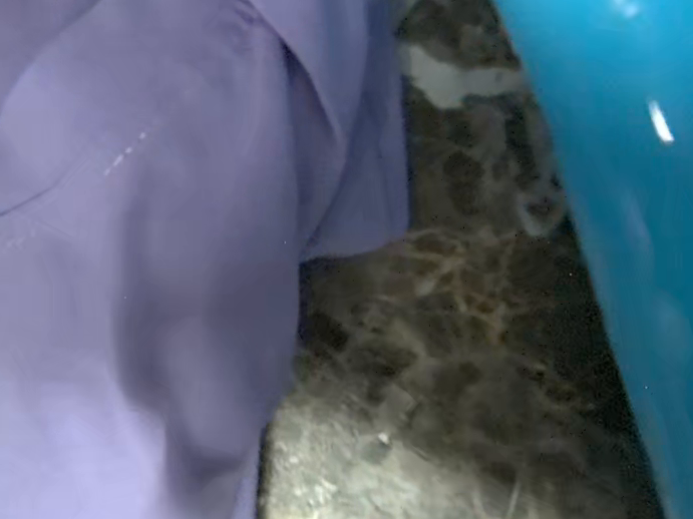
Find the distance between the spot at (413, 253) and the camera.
About 13 cm
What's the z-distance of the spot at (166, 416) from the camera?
About 12 cm
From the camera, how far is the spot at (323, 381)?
About 14 cm
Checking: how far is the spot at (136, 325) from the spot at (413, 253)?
About 5 cm
